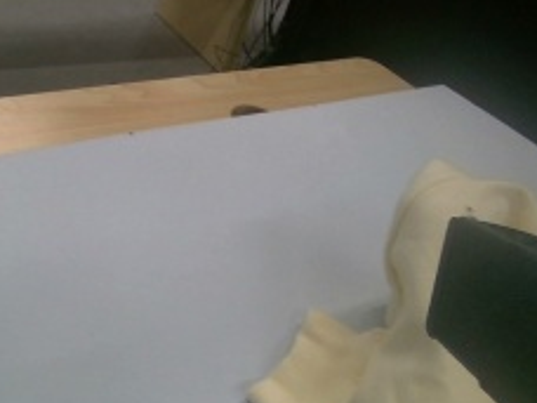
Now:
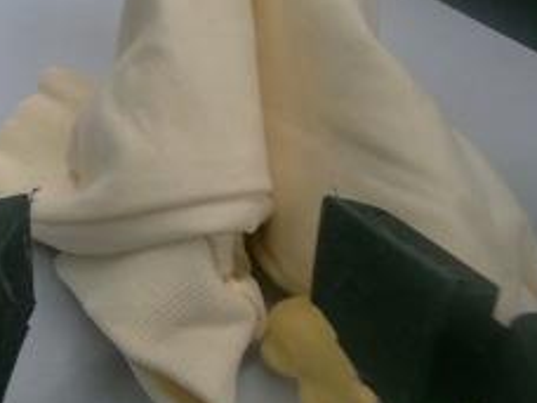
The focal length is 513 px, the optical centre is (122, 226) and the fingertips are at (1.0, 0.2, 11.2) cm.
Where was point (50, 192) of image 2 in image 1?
out of view
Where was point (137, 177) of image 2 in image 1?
out of view
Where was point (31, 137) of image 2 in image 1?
[301, 376]
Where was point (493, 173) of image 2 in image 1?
out of view
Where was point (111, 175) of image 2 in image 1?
out of view
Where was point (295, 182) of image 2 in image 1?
out of view
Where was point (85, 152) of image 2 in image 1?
out of view
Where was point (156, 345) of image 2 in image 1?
out of view
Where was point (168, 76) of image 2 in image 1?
out of view
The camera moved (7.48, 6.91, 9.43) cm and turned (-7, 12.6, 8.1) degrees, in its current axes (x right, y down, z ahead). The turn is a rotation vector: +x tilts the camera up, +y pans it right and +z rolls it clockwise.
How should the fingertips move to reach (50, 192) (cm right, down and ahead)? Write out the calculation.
Match in image 1: out of view, so can't triangulate
Depth ≈ 17.5 cm
Right of the camera = (x − centre x) × depth / focal length = (50 − 122) × 17.5 / 513 = -2.5 cm
Down from the camera = (y − centre y) × depth / focal length = (192 − 226) × 17.5 / 513 = -1.2 cm
Offset = (right, down, depth) − fingertips = (-2.5, -1.2, 17.5) − (1.0, 0.2, 11.2) = (-3.5, -1.4, 6.3) cm
Between the fingers? no
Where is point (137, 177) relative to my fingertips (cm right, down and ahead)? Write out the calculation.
Match in image 1: out of view, so can't triangulate
Depth ≈ 13.3 cm
Right of the camera = (x − centre x) × depth / focal length = (137 − 122) × 13.3 / 513 = 0.4 cm
Down from the camera = (y − centre y) × depth / focal length = (177 − 226) × 13.3 / 513 = -1.3 cm
Offset = (right, down, depth) − fingertips = (0.4, -1.3, 13.3) − (1.0, 0.2, 11.2) = (-0.6, -1.5, 2.1) cm
Between the fingers? no
